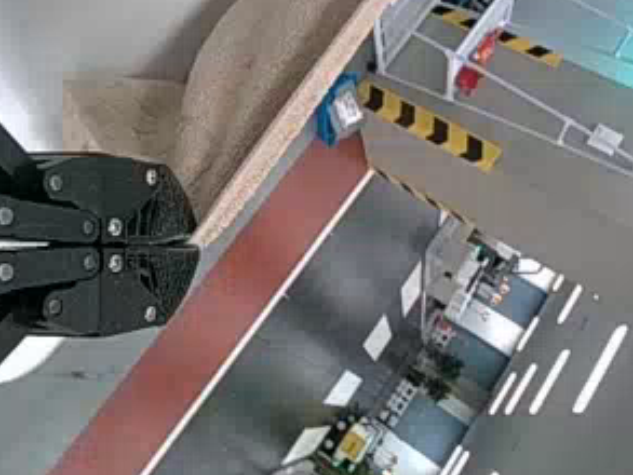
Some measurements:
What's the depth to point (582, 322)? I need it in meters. 8.157 m
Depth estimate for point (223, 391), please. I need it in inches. 127.2 in
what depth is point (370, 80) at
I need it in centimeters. 237.0 cm
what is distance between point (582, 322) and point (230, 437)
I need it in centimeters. 704.6 cm
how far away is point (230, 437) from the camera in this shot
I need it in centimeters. 381.3 cm
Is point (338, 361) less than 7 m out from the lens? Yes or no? yes
